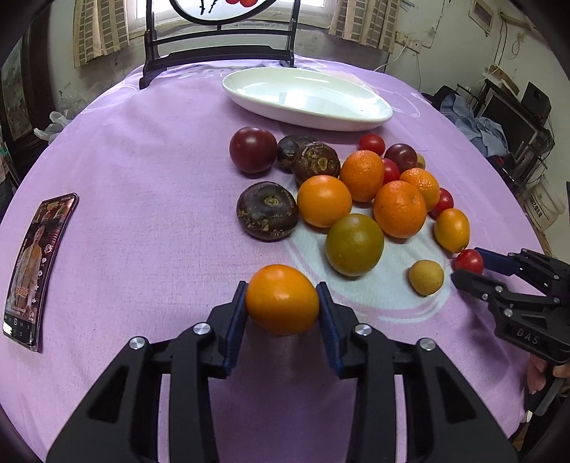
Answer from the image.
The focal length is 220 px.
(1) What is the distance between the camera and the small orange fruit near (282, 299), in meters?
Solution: 0.095 meters
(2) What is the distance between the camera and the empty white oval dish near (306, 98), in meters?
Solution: 0.298 meters
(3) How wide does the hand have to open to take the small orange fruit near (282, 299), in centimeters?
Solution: 3.5 centimeters
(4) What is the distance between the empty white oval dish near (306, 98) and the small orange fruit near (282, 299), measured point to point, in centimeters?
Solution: 32.1 centimeters
